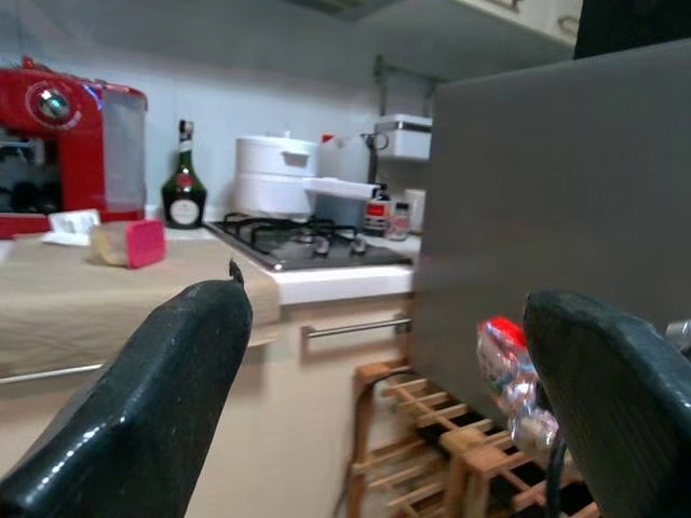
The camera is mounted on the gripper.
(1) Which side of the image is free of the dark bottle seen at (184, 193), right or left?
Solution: Right
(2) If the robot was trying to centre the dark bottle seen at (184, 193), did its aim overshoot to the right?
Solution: Yes
